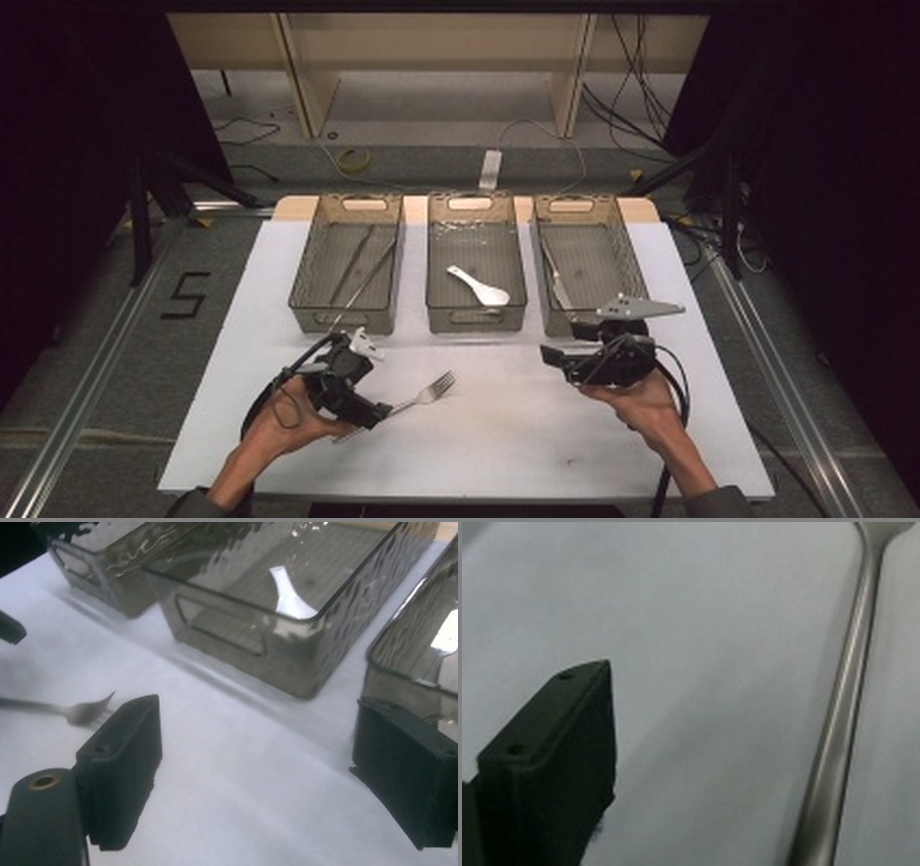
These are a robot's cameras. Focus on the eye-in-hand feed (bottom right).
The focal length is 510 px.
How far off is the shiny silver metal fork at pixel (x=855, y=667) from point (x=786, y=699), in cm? 2.1 centimetres.
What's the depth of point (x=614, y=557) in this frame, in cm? 14.3 centimetres.
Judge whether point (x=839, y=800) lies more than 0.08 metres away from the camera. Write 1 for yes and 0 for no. 1
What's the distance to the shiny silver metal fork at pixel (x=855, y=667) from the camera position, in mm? 135 millimetres.
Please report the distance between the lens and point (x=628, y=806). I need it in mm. 138 millimetres.
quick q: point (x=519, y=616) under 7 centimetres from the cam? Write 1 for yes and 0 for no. 0
